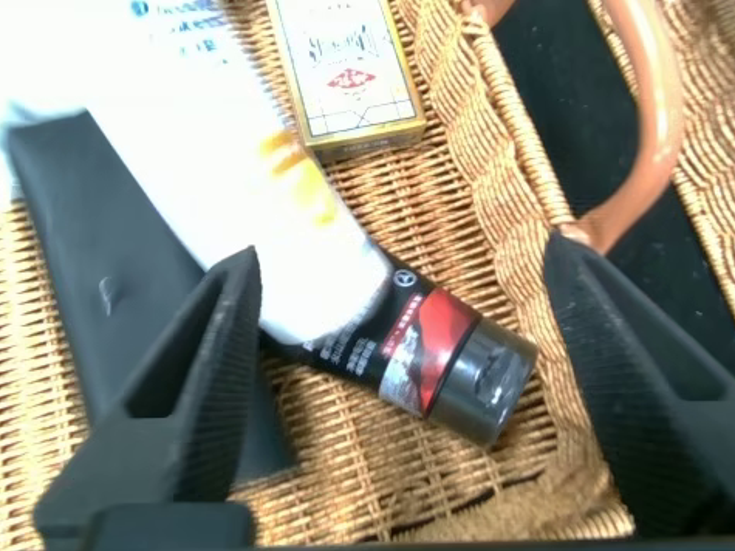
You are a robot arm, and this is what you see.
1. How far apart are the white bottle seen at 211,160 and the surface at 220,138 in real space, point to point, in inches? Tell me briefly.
The distance from the white bottle seen at 211,160 to the surface at 220,138 is 0.3 inches.
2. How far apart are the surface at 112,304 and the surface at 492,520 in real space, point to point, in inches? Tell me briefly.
The distance from the surface at 112,304 to the surface at 492,520 is 6.8 inches.
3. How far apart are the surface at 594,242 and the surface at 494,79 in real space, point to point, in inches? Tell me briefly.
The distance from the surface at 594,242 to the surface at 494,79 is 3.2 inches.
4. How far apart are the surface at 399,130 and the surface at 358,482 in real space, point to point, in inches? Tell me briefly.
The distance from the surface at 399,130 to the surface at 358,482 is 6.6 inches.
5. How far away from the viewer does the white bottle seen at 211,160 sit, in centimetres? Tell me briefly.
The z-distance from the camera to the white bottle seen at 211,160 is 17.9 centimetres.
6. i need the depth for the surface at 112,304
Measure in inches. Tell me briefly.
The surface at 112,304 sits 7.3 inches from the camera.
